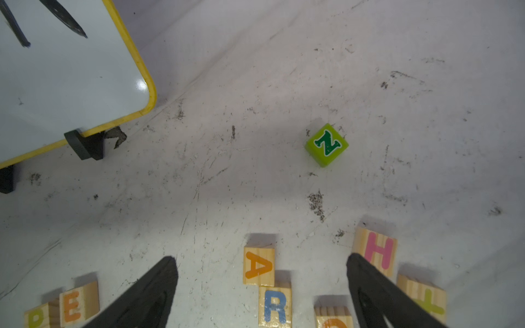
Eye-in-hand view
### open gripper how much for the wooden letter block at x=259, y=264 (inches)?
1.1 inches.

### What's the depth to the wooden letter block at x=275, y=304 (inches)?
6.4 inches.

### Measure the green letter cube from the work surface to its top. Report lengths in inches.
0.8 inches.

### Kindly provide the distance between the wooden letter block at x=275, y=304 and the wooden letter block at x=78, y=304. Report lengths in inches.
7.9 inches.

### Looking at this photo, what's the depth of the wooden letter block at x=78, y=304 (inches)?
7.4 inches.

